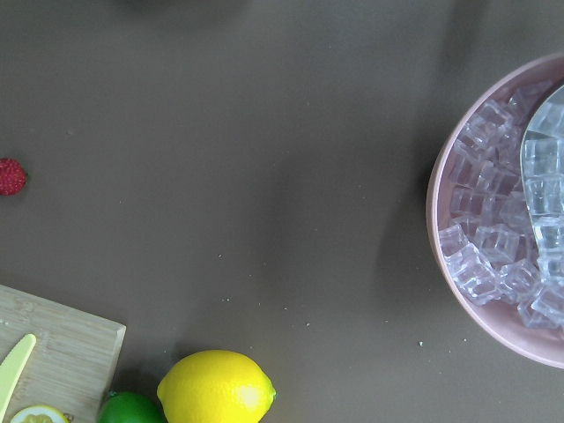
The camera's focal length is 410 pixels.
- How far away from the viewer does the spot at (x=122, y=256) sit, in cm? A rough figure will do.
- 36 centimetres
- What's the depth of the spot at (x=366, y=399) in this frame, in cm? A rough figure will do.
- 35 centimetres
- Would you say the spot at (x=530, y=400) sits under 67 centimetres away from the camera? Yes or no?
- yes
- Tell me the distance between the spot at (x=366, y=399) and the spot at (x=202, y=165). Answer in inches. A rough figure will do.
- 10 inches
